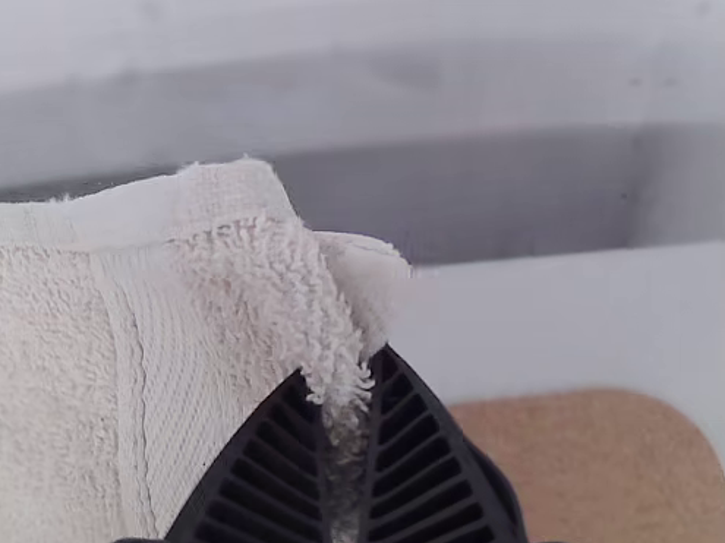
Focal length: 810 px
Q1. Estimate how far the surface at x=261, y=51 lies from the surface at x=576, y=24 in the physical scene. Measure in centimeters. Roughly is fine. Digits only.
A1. 22

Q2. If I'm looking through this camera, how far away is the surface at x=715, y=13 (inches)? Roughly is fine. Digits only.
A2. 20

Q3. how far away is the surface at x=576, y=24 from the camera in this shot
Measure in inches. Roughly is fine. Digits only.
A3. 21

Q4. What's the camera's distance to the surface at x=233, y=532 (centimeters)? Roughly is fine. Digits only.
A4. 10

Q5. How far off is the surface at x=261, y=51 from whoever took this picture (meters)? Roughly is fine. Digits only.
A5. 0.55

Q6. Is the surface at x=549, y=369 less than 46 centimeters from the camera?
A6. yes

